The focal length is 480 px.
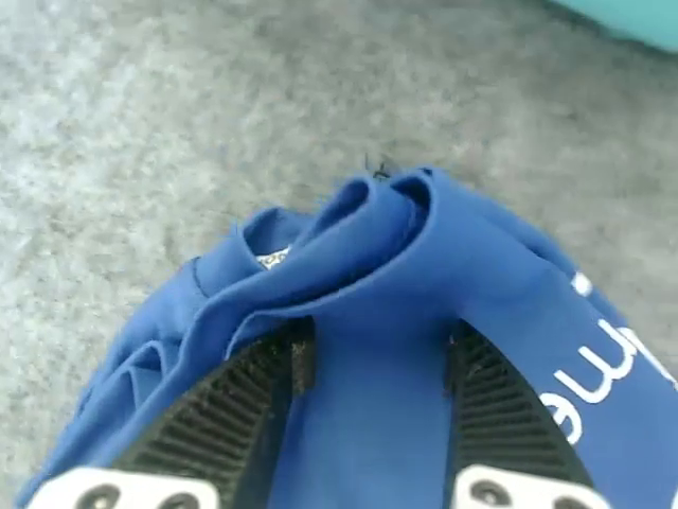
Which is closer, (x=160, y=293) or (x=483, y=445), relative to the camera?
(x=483, y=445)

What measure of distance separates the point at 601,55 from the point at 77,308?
0.532 feet

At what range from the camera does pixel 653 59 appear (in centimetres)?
13.1

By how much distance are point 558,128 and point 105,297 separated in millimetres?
136

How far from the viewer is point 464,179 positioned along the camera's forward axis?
13.5cm

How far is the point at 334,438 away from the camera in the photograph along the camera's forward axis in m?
0.129

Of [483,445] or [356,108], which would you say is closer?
[483,445]

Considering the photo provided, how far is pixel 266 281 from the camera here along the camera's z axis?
0.101 meters

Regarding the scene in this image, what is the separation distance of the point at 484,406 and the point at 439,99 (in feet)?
0.267

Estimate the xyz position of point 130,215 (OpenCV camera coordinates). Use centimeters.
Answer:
(-6.1, -1.1, 13.4)

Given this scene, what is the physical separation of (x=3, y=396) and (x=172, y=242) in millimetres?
69

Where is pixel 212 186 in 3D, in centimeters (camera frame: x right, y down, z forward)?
(-3.8, -1.9, 13.3)

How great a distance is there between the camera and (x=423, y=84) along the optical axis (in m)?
0.131

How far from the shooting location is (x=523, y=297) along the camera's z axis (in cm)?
12.3

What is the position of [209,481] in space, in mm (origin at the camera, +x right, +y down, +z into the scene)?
(-22, 36, 76)

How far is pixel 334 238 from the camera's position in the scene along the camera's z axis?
9.6 centimetres

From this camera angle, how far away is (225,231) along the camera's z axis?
13.5 cm

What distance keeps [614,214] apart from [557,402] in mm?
55

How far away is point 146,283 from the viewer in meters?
0.137

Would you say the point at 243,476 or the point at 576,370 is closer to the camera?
the point at 243,476

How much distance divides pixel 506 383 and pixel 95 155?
0.121 m
